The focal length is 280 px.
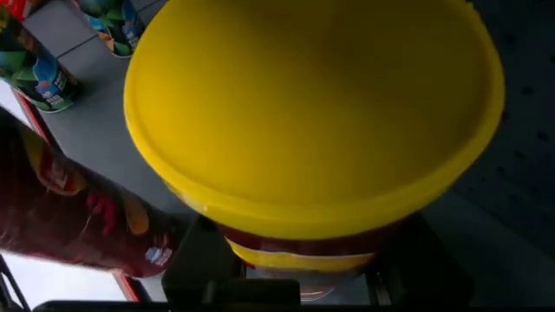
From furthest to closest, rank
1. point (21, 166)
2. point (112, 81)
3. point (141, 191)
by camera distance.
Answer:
point (112, 81), point (141, 191), point (21, 166)

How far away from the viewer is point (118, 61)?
446 mm

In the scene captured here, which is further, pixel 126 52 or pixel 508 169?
pixel 126 52

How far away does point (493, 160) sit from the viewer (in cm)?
23.1

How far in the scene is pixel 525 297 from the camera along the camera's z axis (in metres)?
0.237

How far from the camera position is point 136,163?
1.129 feet

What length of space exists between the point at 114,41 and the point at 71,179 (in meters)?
0.325

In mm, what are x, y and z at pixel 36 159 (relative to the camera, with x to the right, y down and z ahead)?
(-121, 2, 144)

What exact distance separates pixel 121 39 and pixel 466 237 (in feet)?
1.601

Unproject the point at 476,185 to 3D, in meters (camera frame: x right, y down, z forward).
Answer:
(0.185, 0.027, 0.261)

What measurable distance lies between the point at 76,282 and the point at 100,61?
12.93 inches

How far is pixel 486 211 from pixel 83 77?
21.65 inches

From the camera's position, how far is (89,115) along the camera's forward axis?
0.394 meters

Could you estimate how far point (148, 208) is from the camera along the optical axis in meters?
0.241

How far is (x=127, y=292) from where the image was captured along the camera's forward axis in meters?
0.271

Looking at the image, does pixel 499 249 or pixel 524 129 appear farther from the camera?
pixel 499 249

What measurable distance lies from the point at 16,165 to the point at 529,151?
1.017 ft

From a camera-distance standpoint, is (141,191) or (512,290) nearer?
(512,290)

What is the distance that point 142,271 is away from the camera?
239mm

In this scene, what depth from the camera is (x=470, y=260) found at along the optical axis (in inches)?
10.01

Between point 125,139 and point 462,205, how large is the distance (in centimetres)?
39.2

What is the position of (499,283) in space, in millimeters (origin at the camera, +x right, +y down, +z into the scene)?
(192, 110, 243)

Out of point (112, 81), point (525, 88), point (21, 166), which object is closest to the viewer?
point (21, 166)
